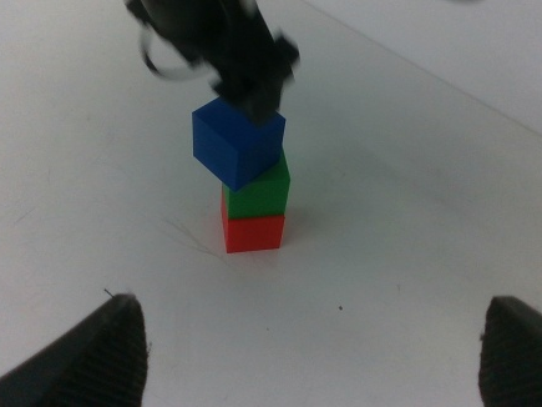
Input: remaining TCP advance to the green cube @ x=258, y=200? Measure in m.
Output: Approximately 0.336 m.
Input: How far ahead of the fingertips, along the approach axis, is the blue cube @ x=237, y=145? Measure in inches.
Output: Approximately 11.6 in.
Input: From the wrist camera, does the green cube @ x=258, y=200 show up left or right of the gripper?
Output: Left.
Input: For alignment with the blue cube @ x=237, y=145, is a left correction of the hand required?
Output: Yep.
